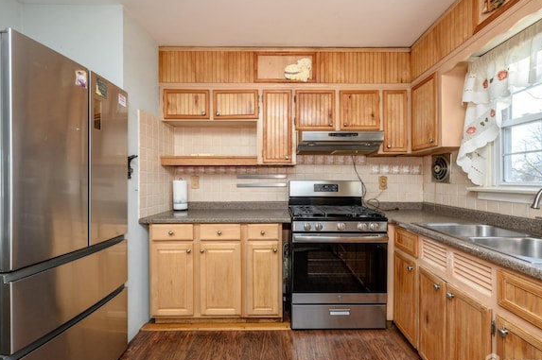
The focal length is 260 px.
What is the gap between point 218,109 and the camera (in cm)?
253

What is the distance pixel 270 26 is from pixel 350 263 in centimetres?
208

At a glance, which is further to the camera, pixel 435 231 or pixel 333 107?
pixel 333 107

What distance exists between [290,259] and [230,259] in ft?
1.77

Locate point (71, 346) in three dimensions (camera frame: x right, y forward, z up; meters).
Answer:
(-1.04, 1.41, -0.87)

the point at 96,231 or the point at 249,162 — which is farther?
the point at 249,162

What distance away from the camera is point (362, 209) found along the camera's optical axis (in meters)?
2.45

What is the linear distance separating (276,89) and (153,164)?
4.38 ft

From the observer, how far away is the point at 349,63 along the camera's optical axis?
98.7 inches

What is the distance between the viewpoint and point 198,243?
222 centimetres

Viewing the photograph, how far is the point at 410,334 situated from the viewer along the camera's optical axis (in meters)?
1.84

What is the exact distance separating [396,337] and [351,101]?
2.06 meters

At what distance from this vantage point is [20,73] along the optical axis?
1.15 meters

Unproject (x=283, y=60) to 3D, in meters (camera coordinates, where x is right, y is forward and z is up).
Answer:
(0.12, 2.52, 1.15)

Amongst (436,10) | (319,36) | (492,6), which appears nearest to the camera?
(492,6)

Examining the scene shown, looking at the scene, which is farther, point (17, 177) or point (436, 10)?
point (436, 10)

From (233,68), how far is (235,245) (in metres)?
1.65

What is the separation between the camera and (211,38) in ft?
7.86

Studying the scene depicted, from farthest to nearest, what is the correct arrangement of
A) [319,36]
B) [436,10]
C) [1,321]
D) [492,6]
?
[319,36] > [436,10] > [492,6] > [1,321]

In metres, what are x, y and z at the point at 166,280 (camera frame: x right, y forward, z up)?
(-0.87, 2.22, -0.83)

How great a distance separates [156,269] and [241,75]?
74.7 inches

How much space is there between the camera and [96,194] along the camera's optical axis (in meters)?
1.59

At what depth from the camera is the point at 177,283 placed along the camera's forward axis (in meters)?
2.22
